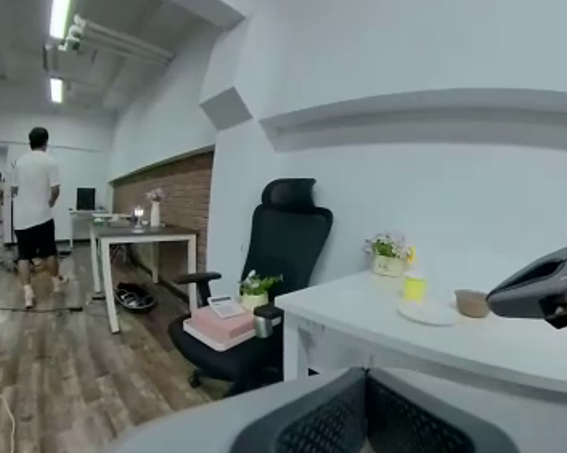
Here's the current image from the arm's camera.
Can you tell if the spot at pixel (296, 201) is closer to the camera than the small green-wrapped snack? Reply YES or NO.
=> No small green-wrapped snack in view, so I can't say.
